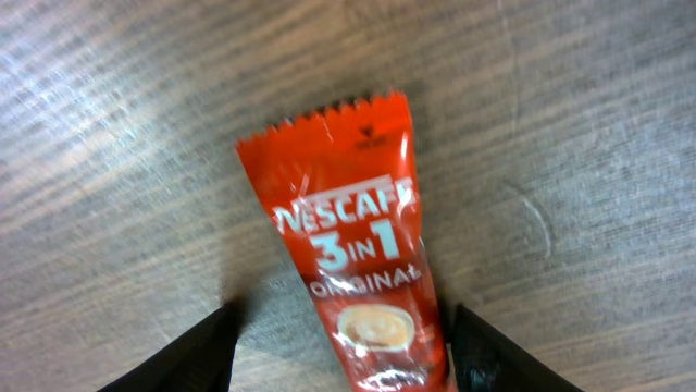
fingertips → the packet: 5.0 centimetres.
